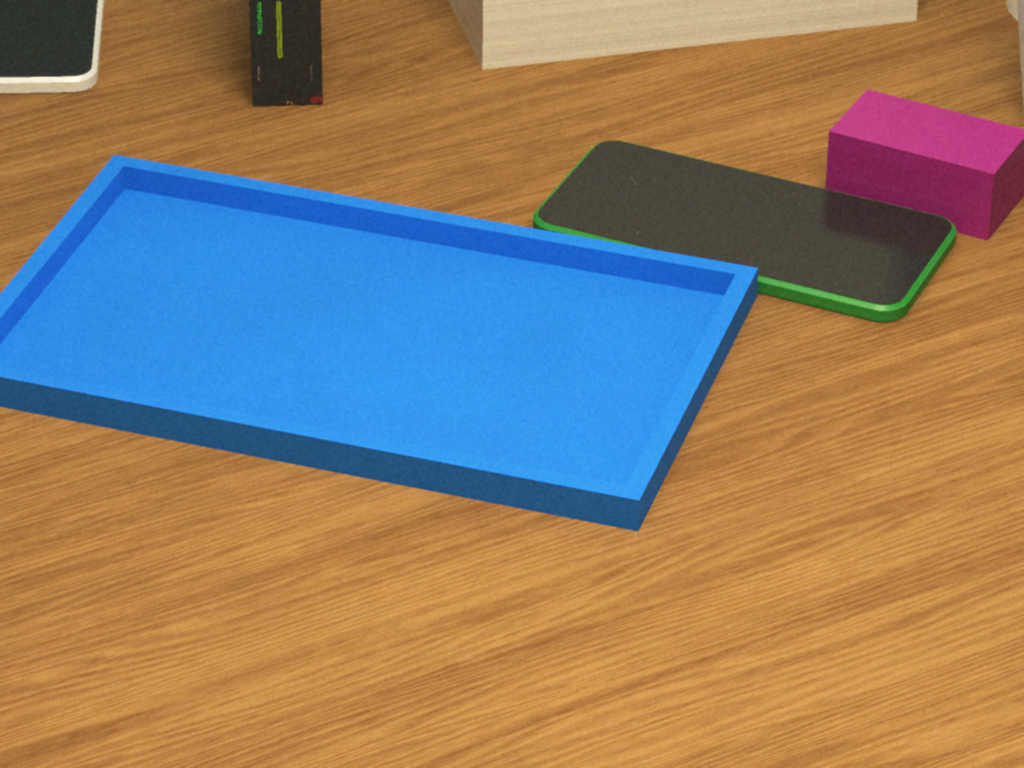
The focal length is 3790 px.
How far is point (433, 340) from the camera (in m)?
1.474
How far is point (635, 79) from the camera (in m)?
1.654
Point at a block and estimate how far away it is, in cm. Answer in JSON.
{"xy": [928, 161], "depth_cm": 153.9}
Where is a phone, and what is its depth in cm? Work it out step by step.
Location: (755, 227)
Opposite edges: (557, 186), (933, 275)
Size in pixels = √((933 - 557)² + (275 - 186)²) = 386 px
Actual size ≈ 16.2 cm
Depth = focal length × actual size / size in pixels = 3790 × 16.2 / 386 = 159.1 cm
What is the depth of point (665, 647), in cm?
131.8
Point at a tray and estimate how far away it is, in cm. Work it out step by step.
Location: (371, 339)
Opposite edges: (12, 279), (704, 400)
Size in pixels = √((704 - 12)² + (400 - 279)²) = 702 px
Actual size ≈ 27.8 cm
Depth = focal length × actual size / size in pixels = 3790 × 27.8 / 702 = 150.1 cm
